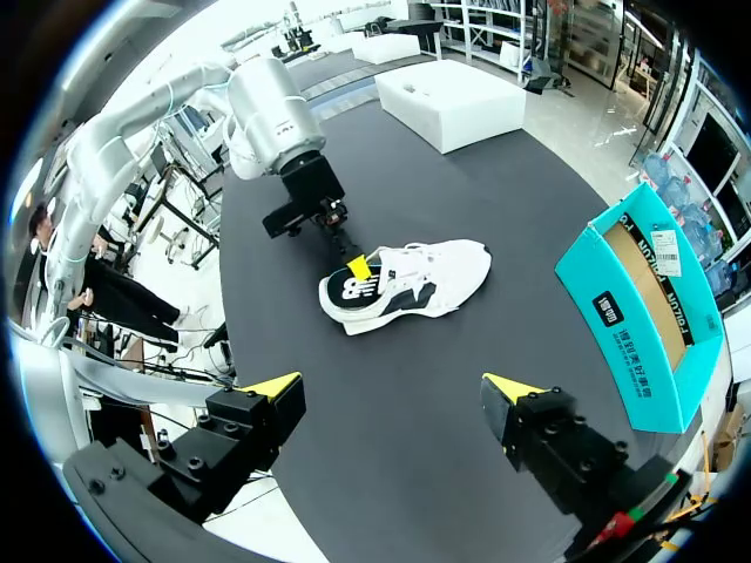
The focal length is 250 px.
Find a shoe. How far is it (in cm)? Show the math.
Position in the image: (426, 280)
Edge pixels: (321, 301), (489, 265)
Size in the image = sqrt((489 - 321)^2 + (301 - 265)^2) = 172 px
Real size: about 28.0 cm
Distance = focal length * real size / size in the image = 250 * 28.0 / 172 = 40.7 cm
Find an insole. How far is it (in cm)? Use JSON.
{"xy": [347, 292], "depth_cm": 37.0}
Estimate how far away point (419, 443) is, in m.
0.34
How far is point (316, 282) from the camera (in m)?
0.49
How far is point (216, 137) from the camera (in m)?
1.58
